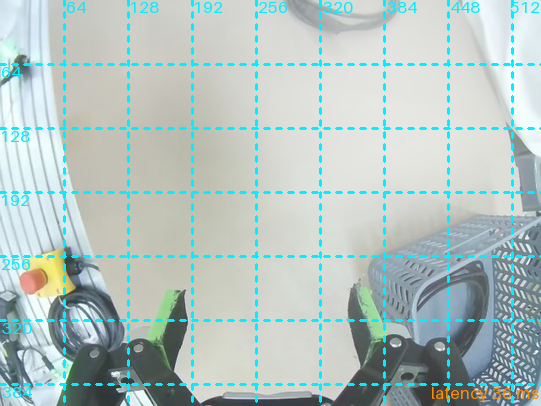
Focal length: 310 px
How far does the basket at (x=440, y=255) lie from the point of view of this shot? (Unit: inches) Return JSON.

{"answer_in": 10.5}

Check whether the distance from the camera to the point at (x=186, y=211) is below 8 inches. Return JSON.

{"answer": false}

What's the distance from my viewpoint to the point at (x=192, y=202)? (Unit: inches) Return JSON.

{"answer_in": 12.8}

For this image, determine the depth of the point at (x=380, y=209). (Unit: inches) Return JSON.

{"answer_in": 13.5}

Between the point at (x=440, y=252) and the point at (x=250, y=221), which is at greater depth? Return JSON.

{"answer": "point at (x=250, y=221)"}

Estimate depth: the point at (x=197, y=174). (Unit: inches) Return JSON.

{"answer_in": 12.7}

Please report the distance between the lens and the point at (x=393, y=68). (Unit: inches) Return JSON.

{"answer_in": 13.0}

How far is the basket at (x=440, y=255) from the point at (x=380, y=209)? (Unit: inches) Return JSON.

{"answer_in": 3.8}

